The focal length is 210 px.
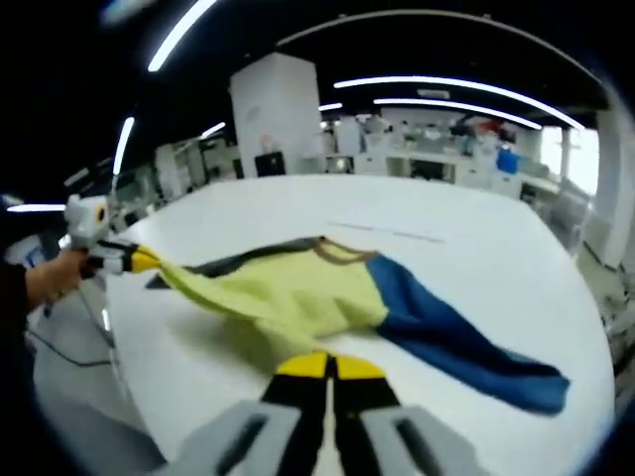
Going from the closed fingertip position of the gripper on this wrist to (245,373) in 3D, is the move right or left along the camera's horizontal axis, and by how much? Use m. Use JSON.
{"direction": "left", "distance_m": 0.106}

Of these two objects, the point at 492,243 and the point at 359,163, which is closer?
the point at 492,243

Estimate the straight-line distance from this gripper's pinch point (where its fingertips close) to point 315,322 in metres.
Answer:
0.125

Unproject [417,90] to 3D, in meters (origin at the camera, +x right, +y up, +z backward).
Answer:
(2.633, 4.808, -4.116)

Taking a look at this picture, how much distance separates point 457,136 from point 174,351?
6.647 meters

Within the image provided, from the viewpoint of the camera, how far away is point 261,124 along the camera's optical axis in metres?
2.502

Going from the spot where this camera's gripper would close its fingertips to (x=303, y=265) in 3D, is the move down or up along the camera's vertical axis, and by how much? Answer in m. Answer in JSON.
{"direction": "up", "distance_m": 0.041}

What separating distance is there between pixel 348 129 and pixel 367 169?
548mm

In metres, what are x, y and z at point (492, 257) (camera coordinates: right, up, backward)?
(0.354, 0.000, -0.339)

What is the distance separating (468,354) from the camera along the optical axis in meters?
0.182

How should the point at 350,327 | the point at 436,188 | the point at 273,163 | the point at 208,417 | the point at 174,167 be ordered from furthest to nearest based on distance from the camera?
the point at 174,167 > the point at 273,163 > the point at 436,188 > the point at 350,327 > the point at 208,417

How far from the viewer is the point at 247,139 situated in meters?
2.697

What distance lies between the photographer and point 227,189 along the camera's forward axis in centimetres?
125.6

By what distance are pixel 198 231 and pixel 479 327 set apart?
2.621ft

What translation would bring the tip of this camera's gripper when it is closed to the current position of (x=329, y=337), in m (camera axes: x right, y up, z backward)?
(-0.006, -0.045, -0.119)

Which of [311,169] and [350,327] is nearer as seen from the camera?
[350,327]

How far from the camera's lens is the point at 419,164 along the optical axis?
275.1cm

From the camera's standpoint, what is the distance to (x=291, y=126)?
2599 millimetres

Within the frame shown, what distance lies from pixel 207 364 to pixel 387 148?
256.3 centimetres

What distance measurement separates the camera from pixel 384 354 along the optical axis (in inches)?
8.51

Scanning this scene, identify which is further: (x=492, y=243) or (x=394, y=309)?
(x=492, y=243)

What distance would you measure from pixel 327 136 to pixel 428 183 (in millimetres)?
2075

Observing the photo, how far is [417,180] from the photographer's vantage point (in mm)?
911

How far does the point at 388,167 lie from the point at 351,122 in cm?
69.6

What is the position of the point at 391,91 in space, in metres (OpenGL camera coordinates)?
(1.951, 4.930, -4.500)

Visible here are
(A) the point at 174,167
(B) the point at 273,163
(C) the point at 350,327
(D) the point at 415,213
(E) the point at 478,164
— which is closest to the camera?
(C) the point at 350,327

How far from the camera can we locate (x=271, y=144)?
100.50 inches
